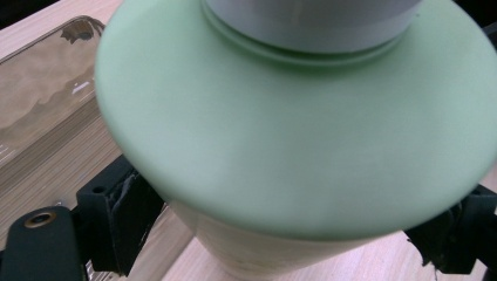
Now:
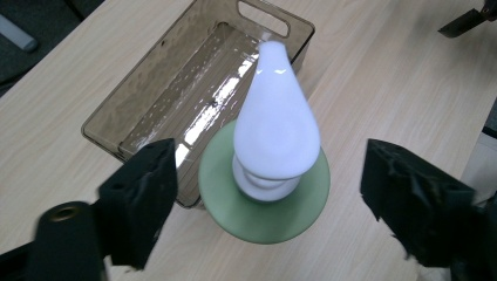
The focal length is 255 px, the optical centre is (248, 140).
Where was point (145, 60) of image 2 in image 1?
out of view
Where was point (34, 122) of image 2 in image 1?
out of view
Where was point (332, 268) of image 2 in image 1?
out of view
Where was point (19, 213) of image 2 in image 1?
out of view
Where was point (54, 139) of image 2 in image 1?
out of view
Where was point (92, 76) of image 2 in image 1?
out of view
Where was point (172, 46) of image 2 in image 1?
out of view
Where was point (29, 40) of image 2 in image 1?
out of view
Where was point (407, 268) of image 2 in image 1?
out of view
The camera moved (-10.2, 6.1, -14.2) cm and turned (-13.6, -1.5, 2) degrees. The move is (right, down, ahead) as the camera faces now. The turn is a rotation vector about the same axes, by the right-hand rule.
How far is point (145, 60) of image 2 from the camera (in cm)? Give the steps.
In image 1: out of view, so can't triangulate
Depth by eye ≈ 30.5 cm
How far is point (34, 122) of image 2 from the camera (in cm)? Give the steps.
In image 1: out of view, so can't triangulate
Depth by eye ≈ 36.2 cm
